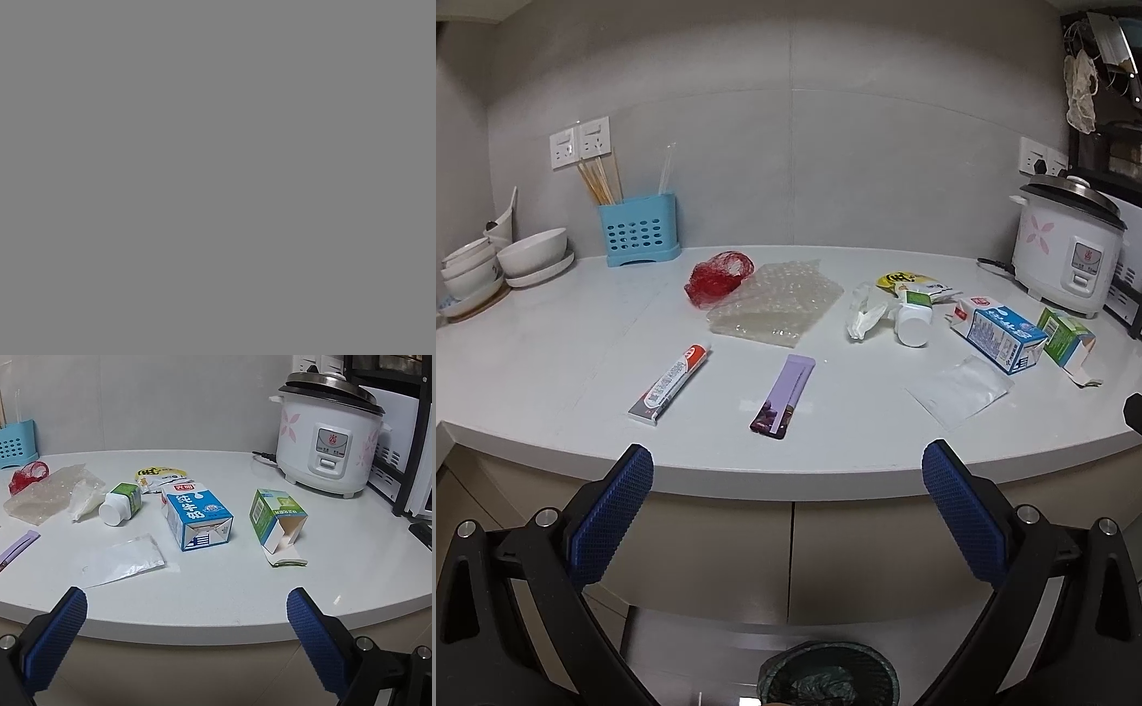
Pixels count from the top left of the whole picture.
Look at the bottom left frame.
the blue milk carton at 197,515 z-depth (cm)	30
nearest to cam (the open green box at 279,521|the rice cooker at 330,436)	open green box
nearest to cam (the spot at 209,370|the spot at 141,664)	spot at 141,664
direct distance the white bottle at 121,503–the open green box at 279,521 (cm)	21
lens-to-white bottle at 121,503 distance (cm)	33
Euclidean the blue milk carton at 197,515–the rice cooker at 330,436 (cm)	30
Distance (the spot at 3,565, the spot at 175,522) (cm)	24
depth reading for the spot at 154,409 (cm)	59
